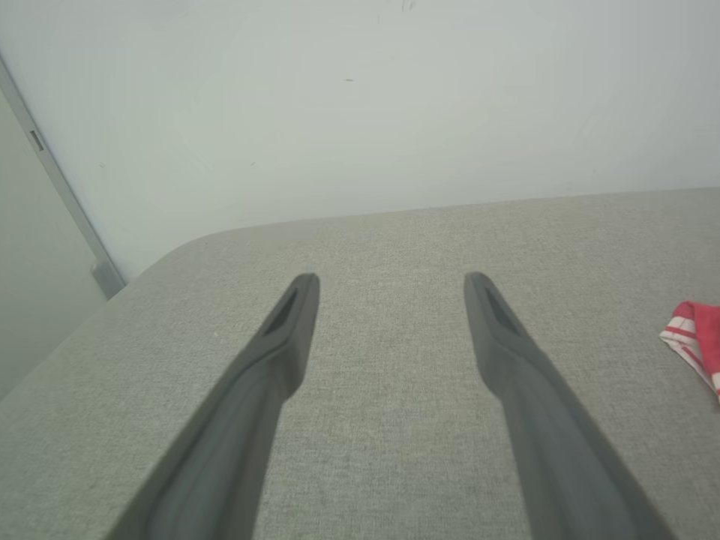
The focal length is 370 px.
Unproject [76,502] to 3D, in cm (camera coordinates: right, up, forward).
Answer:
(-16.9, -14.0, 23.2)

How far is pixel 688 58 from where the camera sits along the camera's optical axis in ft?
1.612

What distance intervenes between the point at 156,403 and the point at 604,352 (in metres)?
0.317

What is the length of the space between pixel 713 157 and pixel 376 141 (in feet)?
2.003

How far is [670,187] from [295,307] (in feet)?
2.611

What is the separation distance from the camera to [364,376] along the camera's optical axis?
0.257 meters

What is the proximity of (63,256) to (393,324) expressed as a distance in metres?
0.814

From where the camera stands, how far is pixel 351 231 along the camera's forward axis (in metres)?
0.466

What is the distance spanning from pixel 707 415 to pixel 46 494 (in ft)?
1.313

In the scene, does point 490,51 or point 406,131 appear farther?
point 406,131

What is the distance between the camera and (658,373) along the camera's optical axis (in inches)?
8.10

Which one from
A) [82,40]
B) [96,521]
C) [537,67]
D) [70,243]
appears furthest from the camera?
[70,243]

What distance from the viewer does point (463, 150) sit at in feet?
2.077

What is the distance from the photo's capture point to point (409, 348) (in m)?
0.269

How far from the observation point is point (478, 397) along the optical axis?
0.224 m

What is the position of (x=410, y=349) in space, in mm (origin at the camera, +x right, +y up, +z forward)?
(38, -58, 269)

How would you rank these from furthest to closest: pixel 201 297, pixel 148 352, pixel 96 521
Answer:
pixel 201 297, pixel 148 352, pixel 96 521

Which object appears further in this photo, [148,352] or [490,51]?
[490,51]

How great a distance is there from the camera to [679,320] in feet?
0.707

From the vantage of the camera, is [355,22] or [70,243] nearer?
[355,22]

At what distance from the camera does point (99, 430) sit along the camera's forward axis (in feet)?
0.903

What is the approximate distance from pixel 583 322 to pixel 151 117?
0.773 meters

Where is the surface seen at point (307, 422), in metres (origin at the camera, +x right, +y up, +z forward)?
(-0.033, -0.097, 0.239)
